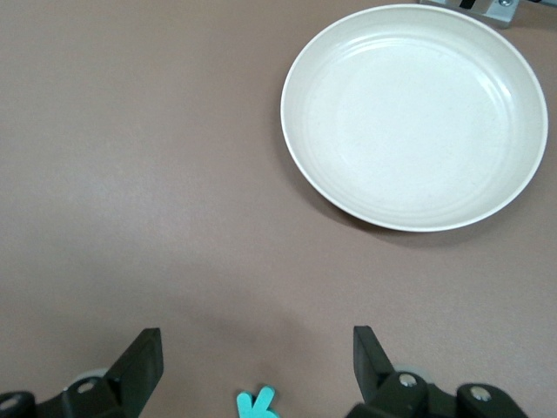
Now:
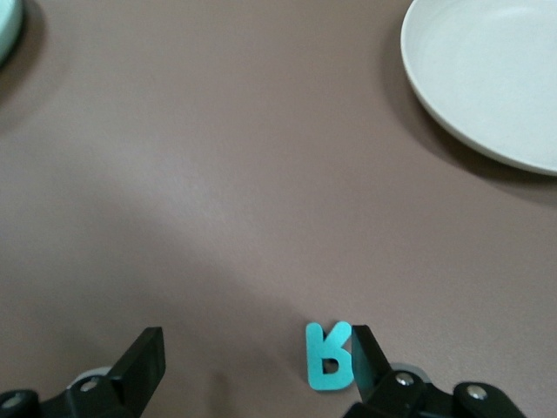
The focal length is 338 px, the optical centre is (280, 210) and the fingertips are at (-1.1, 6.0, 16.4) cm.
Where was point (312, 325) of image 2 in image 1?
[242, 395]
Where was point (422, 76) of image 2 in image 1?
[309, 140]
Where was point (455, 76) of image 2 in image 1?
[338, 135]
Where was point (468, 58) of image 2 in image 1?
[348, 115]
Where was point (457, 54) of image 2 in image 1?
[337, 111]
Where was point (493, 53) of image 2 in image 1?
[368, 106]
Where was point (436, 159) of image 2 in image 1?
[326, 218]
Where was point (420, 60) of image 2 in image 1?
[306, 124]
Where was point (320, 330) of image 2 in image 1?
[248, 399]
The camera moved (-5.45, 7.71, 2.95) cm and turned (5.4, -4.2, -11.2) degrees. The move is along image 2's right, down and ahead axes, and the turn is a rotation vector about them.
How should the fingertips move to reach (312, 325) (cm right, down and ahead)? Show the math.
Match in image 1: (242, 395)
Lens distortion: small
Corrected for the turn = (242, 395) rotated by (-5.4, 4.2, 11.2) degrees = (225, 427)
Parallax in y = 427 - 325 = 102 px
Pixels from centre = 427 - 210 = 217 px
Depth = (focal length * move down - pixels from centre * move ahead) / parallax = (338 * 7.71 - 217 * 2.95) / 102 = (2605.98 - 640.15) / 102 = 1965.83 / 102 = 19.3 cm
Right of the camera = (x - centre x) * depth / focal length = (312 - 280) * 19.3 / 338 = 1.8 cm
Down from the camera = (y - centre y) * depth / focal length = (325 - 210) * 19.3 / 338 = 6.6 cm
From the fingertips = (right, down, depth) - fingertips = (1.8, 6.6, 19.3) - (-1.1, 6.0, 16.4) = (2.9, 0.6, 2.9) cm
Between the fingers? no
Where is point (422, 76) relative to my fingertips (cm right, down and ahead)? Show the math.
Match in image 1: (309, 140)
Lens distortion: small
Corrected for the turn = (309, 140) rotated by (-5.4, 4.2, 11.2) degrees = (343, 181)
Parallax in y = 181 - 76 = 105 px
Pixels from centre = 181 - 210 = -29 px
Depth = (focal length * move down - pixels from centre * move ahead) / parallax = (338 * 7.71 - (-29) * 2.95) / 105 = (2605.98 - (-85.55)) / 105 = 2691.53 / 105 = 25.6 cm
Right of the camera ~ 10.9 cm
Down from the camera ~ -10.3 cm
From the fingertips = (right, down, depth) - fingertips = (10.9, -10.3, 25.6) - (-1.1, 6.0, 16.4) = (12.0, -16.3, 9.2) cm
Between the fingers? no
